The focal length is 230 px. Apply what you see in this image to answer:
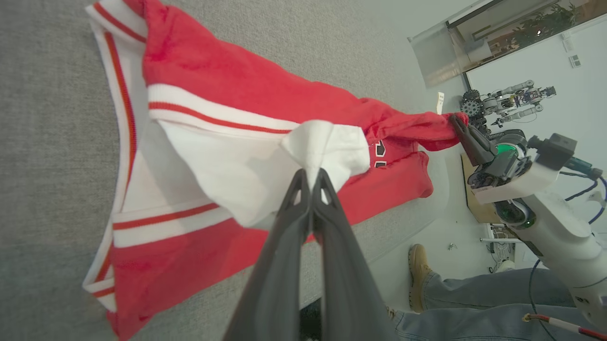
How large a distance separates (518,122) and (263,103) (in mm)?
4044

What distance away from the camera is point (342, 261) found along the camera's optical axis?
0.064 metres

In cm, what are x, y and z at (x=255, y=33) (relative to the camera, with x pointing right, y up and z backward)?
(-4.2, 11.4, -20.2)

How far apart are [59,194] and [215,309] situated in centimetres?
11.3

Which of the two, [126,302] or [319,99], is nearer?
[126,302]

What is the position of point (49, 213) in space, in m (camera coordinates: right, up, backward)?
(-0.119, -0.024, -0.101)

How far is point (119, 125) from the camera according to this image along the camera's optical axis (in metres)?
0.123

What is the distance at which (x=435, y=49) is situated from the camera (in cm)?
303.7

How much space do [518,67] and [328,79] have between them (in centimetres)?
433.5

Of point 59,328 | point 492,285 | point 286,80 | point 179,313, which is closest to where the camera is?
point 59,328

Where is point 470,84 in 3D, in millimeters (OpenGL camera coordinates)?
(2623, 1252, -3571)

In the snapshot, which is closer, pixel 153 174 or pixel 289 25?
pixel 153 174

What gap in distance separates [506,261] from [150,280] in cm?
343.1

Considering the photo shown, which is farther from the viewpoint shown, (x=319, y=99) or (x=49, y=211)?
(x=319, y=99)

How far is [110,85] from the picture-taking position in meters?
0.123

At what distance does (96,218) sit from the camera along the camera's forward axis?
0.113m

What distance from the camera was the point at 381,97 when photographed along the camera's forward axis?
355mm

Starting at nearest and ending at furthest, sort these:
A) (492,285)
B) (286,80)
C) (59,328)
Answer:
(59,328), (286,80), (492,285)

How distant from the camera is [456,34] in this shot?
4.036m

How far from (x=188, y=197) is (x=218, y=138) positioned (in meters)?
0.039

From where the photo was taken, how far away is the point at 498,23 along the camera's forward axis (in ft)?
11.921

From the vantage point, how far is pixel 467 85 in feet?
12.120

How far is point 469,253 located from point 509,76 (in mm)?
2919
